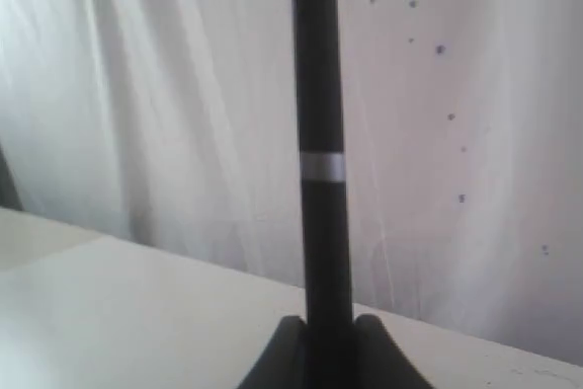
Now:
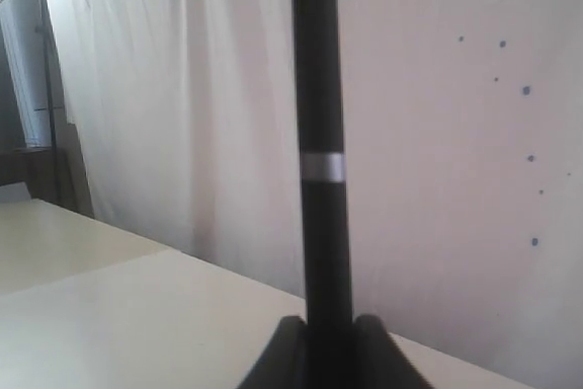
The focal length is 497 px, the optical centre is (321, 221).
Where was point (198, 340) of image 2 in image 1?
[142, 329]
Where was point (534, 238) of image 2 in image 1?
[461, 194]
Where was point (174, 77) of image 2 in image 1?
[89, 55]
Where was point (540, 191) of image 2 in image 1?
[463, 149]
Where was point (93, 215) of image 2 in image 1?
[21, 208]
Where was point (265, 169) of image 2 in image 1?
[196, 147]
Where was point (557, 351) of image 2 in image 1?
[488, 298]
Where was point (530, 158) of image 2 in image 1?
[450, 117]
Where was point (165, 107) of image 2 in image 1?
[83, 89]
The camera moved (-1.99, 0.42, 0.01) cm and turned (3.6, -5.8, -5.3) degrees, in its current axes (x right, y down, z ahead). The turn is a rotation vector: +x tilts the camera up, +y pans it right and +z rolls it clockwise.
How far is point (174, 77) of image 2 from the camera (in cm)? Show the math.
In image 1: (89, 55)
Lens distortion: small
Corrected for the turn = (89, 55) rotated by (-3.6, 5.8, 5.3) degrees = (165, 78)
Disparity in x = 165 - 174 = -9 px, too small to triangulate
Estimated depth ≈ 128.4 cm
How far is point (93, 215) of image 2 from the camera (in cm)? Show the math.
In image 1: (21, 208)
Lens distortion: small
Corrected for the turn = (21, 208) rotated by (-3.6, 5.8, 5.3) degrees = (87, 215)
Disparity in x = 87 - 93 = -6 px, too small to triangulate
Estimated depth ≈ 210.3 cm
